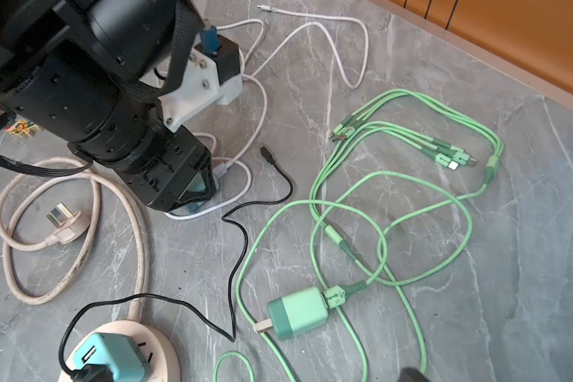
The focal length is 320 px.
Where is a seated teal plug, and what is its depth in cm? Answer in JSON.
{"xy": [107, 361], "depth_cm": 22.6}
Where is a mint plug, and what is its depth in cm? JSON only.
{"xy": [297, 311], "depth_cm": 25.6}
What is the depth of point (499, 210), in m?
0.307
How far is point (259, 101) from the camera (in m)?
0.417
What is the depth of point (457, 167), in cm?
33.2
